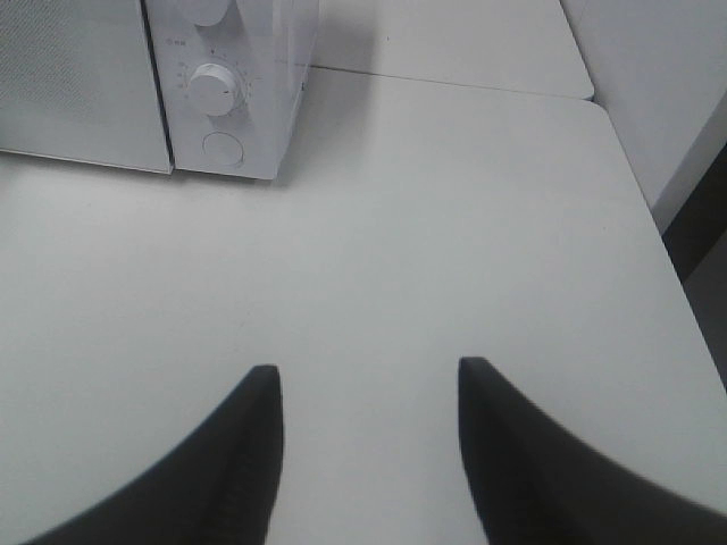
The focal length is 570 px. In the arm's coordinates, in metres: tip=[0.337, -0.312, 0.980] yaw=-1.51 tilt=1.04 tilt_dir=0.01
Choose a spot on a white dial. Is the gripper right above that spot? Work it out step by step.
White dial: pixel (212, 84)
Spot straight below the gripper: below the picture
Offset right in the picture: about -0.093 m
Offset up in the picture: about 0.317 m
Picture right, in the arm's axes = (cos(yaw), sin(yaw)) = (cos(-1.51), sin(-1.51)) = (0.061, -0.998)
Picture up, in the arm's axes = (-sin(yaw), cos(yaw)) = (0.998, 0.061)
Move = offset right * picture right + offset up * picture up = -0.093 * (0.061, -0.998) + 0.317 * (0.998, 0.061) = (0.311, 0.112) m
New position = tip + move = (0.337, -0.312) + (0.311, 0.112) = (0.648, -0.200) m
Distance to move = sqrt(0.311^2 + 0.112^2) = 0.331 m
Lined up (within 0.02 m)? 0.331 >= 0.02, so no
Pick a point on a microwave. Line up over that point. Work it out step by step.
Microwave: pixel (157, 85)
Spot straight below the gripper: below the picture
Offset right in the picture: about -0.142 m
Offset up in the picture: about 0.342 m
Picture right, in the arm's axes = (cos(yaw), sin(yaw)) = (cos(-1.51), sin(-1.51)) = (0.061, -0.998)
Picture up, in the arm's axes = (-sin(yaw), cos(yaw)) = (0.998, 0.061)
Move = offset right * picture right + offset up * picture up = -0.142 * (0.061, -0.998) + 0.342 * (0.998, 0.061) = (0.333, 0.163) m
New position = tip + move = (0.337, -0.312) + (0.333, 0.163) = (0.670, -0.149) m
Distance to move = sqrt(0.333^2 + 0.163^2) = 0.371 m
Lined up already (within 0.02 m)? 0.371 >= 0.02, so no
